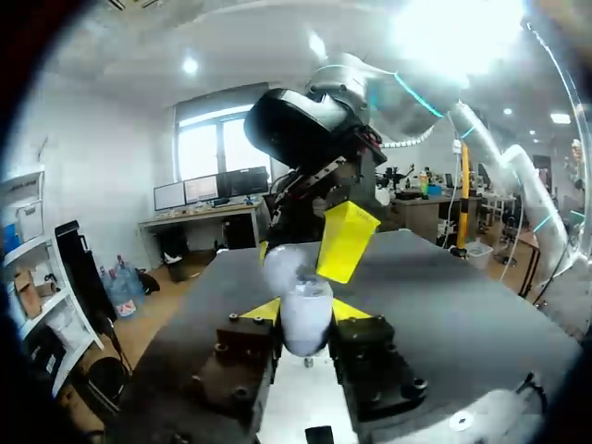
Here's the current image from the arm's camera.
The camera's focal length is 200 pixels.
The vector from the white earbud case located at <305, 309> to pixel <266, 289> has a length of 33cm.
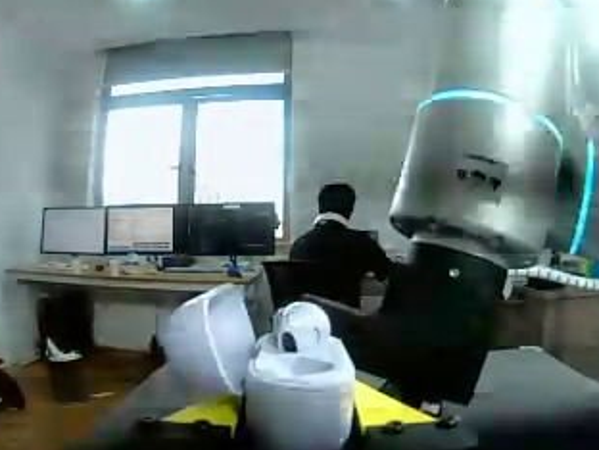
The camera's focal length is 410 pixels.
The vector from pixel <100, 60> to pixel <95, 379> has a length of 260cm.
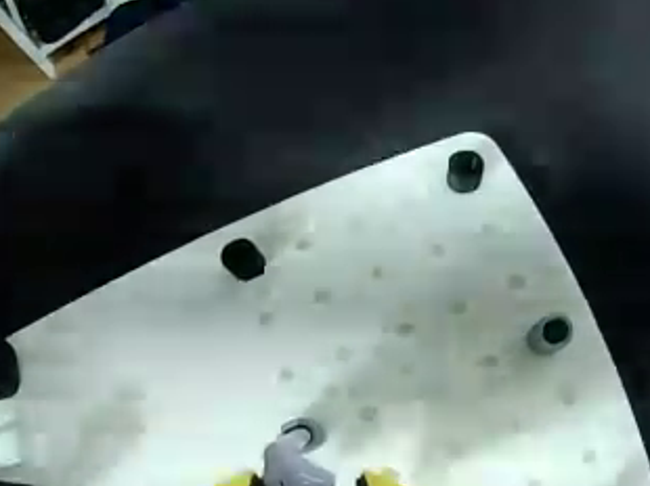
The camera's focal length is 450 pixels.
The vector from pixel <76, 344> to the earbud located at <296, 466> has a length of 11cm.
